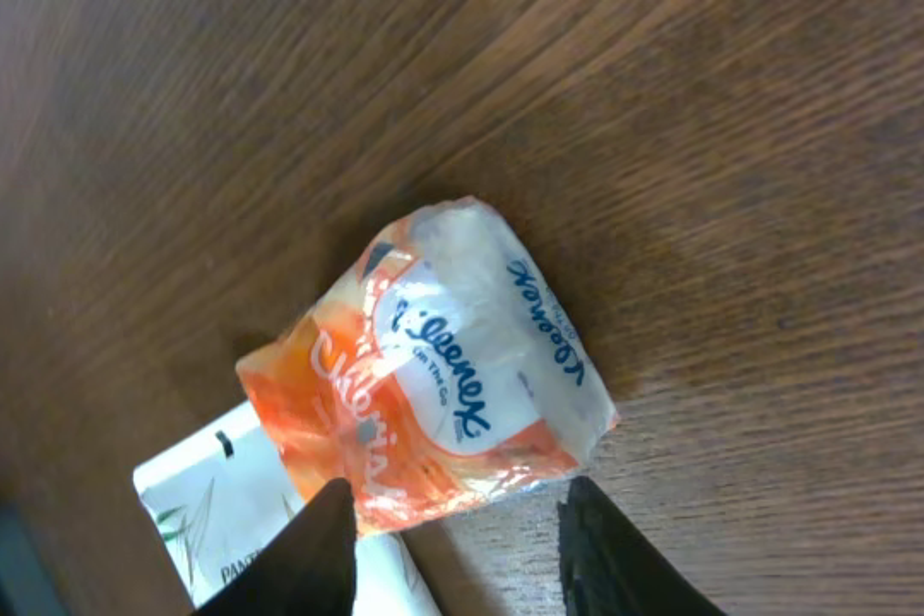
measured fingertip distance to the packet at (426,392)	2.1 centimeters
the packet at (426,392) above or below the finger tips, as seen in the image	above
